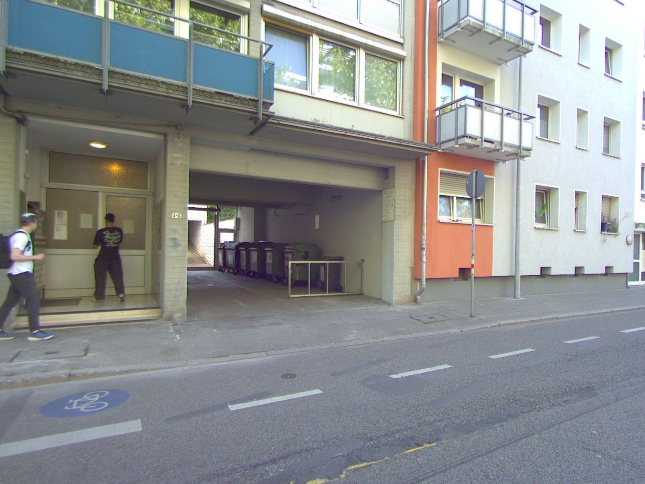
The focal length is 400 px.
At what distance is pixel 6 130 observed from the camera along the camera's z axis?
21.8ft

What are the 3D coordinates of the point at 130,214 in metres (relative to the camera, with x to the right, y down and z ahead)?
(-4.43, -0.60, 9.63)

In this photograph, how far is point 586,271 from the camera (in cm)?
1388

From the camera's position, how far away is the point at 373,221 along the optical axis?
11022mm

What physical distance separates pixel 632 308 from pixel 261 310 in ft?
31.8

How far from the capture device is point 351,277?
1204 centimetres

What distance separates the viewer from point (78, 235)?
9207mm

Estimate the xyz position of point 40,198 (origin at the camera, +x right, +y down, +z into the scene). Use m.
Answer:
(-5.92, -0.89, 8.90)

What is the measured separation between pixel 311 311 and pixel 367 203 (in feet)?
12.8

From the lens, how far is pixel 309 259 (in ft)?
44.0

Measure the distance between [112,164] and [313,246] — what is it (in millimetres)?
6279

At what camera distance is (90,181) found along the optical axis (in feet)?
30.5

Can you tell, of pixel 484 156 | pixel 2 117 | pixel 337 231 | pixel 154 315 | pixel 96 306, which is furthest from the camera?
pixel 337 231

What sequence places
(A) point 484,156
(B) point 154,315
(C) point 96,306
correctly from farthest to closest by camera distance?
(A) point 484,156, (C) point 96,306, (B) point 154,315

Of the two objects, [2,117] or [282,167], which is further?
[282,167]

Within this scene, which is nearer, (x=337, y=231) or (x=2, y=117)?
(x=2, y=117)

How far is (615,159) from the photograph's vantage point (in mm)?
14404

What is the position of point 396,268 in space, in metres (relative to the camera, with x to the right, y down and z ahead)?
(1.87, 0.64, 10.00)

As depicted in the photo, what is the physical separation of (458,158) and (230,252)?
11517 mm

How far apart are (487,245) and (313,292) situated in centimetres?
516

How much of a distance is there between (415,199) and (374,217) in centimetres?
135

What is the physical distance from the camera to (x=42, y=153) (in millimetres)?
8897

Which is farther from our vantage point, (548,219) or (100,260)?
(548,219)
